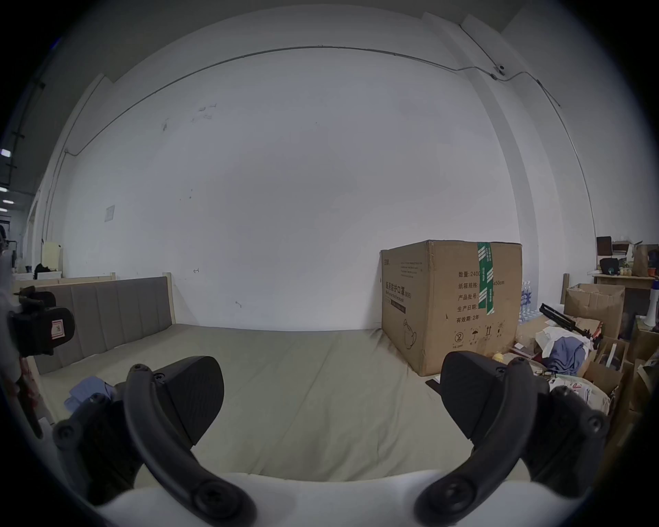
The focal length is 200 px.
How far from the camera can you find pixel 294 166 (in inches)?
46.61

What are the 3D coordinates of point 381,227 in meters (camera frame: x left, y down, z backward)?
(-0.330, -0.232, -1.199)

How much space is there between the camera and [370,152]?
3.921 feet

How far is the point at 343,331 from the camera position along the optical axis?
113.1cm

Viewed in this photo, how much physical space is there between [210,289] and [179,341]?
43.6 centimetres

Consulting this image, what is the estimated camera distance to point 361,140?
1.194m

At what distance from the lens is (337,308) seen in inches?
46.83

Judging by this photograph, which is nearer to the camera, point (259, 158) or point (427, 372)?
point (427, 372)

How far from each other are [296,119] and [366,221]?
941 millimetres

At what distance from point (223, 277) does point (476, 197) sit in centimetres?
196.1

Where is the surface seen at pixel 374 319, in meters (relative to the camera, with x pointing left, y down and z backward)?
(-0.290, 0.356, -1.195)

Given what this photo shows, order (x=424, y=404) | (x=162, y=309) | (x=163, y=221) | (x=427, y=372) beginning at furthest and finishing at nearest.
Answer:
(x=163, y=221) → (x=162, y=309) → (x=427, y=372) → (x=424, y=404)

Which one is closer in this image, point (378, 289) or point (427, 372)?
point (427, 372)

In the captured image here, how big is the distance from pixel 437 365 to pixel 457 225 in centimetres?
105.0

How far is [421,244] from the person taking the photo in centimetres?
63.6

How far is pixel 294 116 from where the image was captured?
3.879 ft

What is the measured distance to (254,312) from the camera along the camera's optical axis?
117.2cm

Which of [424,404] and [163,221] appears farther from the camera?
[163,221]

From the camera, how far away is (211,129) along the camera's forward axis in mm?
1159

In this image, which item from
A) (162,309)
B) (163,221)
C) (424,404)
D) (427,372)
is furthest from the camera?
(163,221)

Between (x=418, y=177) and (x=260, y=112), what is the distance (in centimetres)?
130.9

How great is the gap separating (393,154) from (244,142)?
3.554 ft

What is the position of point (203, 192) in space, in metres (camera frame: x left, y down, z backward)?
(0.907, -0.516, -1.160)
